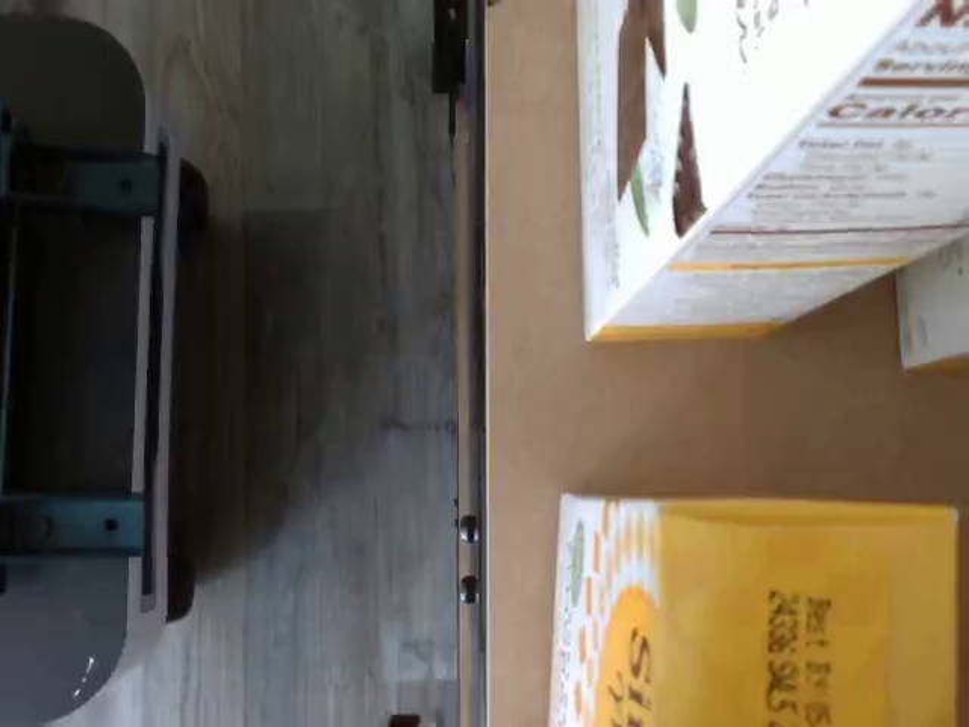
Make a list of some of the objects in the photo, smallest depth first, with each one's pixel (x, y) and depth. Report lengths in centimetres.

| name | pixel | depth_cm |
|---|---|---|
| white box | [748, 165] | 12.4 |
| yellow box | [739, 612] | 12.9 |

